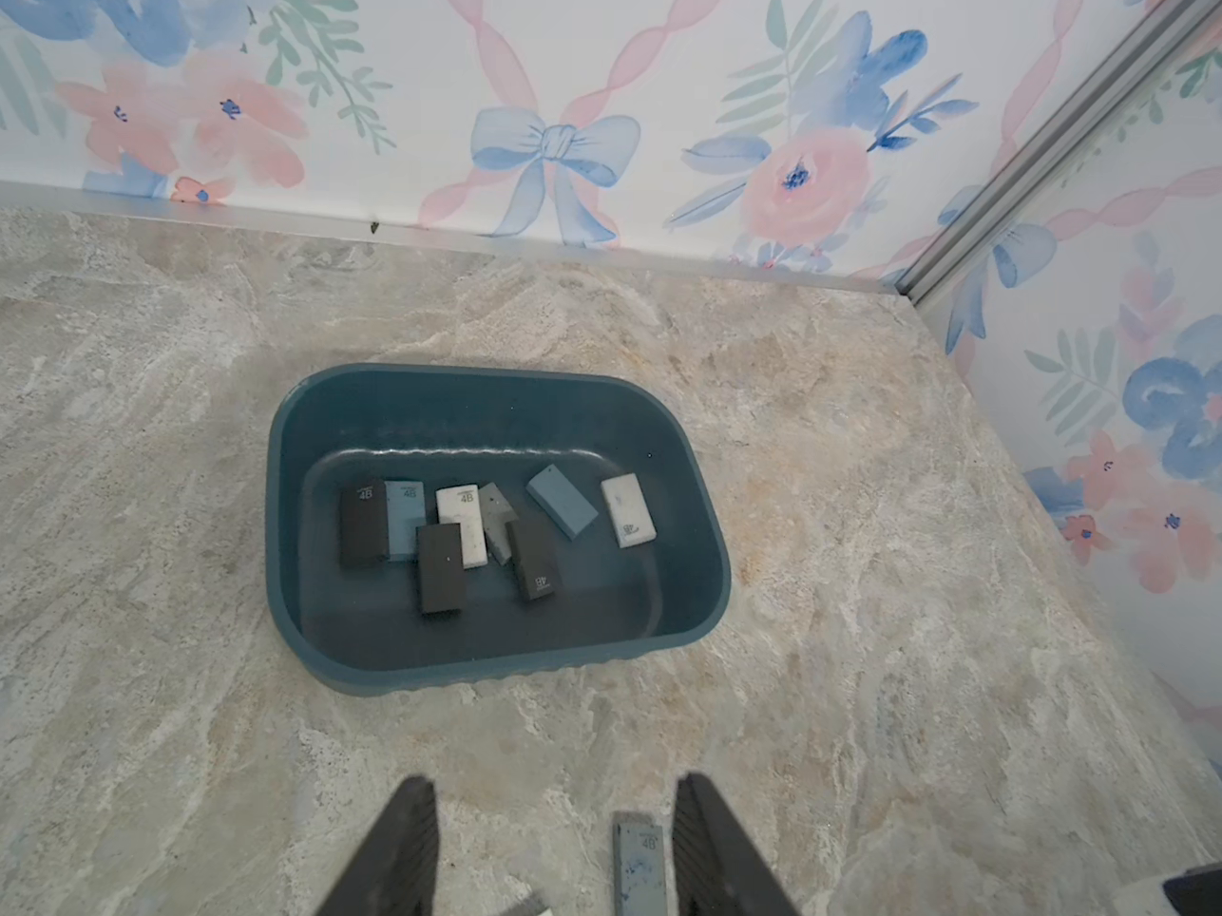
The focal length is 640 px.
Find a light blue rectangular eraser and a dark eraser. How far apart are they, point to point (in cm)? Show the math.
Light blue rectangular eraser: at (549, 487), depth ~ 41.8 cm
Dark eraser: at (435, 539), depth ~ 35.7 cm
Offset across the image ~ 6.6 cm
Depth offset = 41.8 - 35.7 = 6.1 cm
Straight-line distance = sqrt(offset across the image**2 + depth offset**2) = sqrt(6.6**2 + 6.1**2) = 9.0 cm
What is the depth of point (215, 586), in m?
0.329
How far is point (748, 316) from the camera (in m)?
0.620
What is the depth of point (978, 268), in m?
0.734
